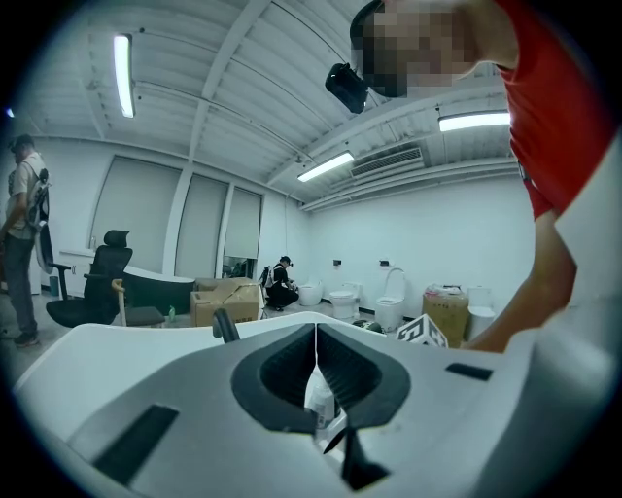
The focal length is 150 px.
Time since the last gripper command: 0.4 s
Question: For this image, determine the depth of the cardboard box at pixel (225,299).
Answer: 1.50 m

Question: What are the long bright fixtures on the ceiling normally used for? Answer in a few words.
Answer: Lighting the room

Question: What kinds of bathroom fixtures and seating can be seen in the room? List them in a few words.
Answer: Toilets and an office chair

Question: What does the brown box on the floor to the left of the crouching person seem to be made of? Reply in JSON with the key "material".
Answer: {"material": "cardboard"}

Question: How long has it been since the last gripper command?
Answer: It has been 0.4 s since the last gripper command.

